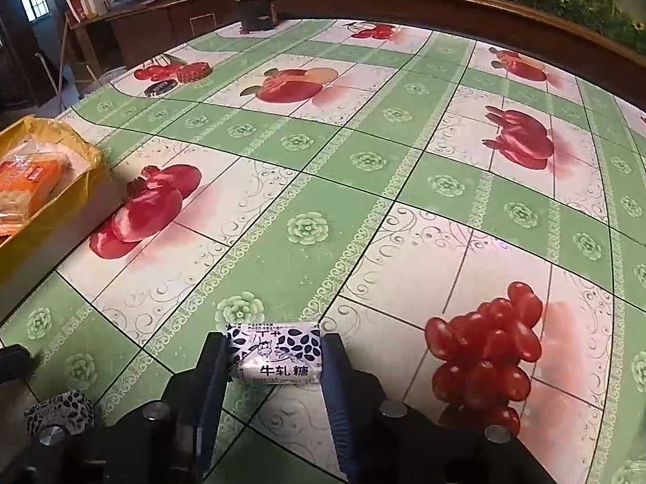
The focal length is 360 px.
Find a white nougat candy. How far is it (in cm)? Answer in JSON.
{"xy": [275, 354], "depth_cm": 11.9}
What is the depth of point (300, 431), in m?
0.118
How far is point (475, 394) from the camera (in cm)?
11.3
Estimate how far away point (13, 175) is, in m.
0.204
